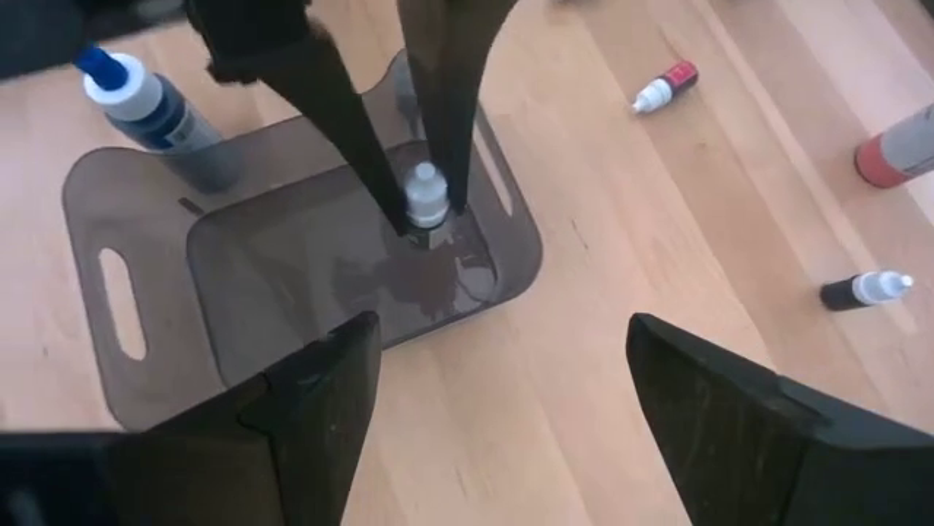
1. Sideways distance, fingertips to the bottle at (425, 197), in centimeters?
Left 2.5 cm.
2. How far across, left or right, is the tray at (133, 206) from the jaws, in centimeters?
Left 18.2 cm.
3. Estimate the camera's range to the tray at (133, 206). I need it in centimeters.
24.1 cm.
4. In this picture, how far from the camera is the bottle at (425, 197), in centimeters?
16.4 cm.
